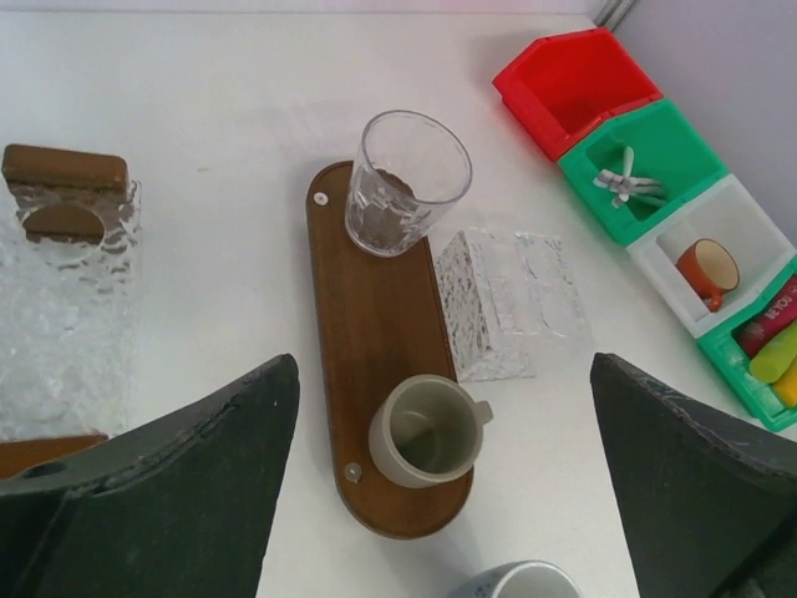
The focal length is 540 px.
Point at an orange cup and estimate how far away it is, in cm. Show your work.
Location: (706, 264)
Edges: (691, 245), (728, 292)
Apparent size = √((728 − 691)² + (292 − 245)²) = 60 px
True size ≈ 6.2 cm
Depth = focal length × true size ÷ apparent size = 540 × 6.2 ÷ 60 = 55.8 cm
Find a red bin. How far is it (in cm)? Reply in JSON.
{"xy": [574, 81], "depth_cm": 69.3}
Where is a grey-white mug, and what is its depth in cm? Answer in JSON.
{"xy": [424, 432], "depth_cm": 37.7}
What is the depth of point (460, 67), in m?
0.64
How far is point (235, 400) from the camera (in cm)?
10.7
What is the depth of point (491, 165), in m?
0.58
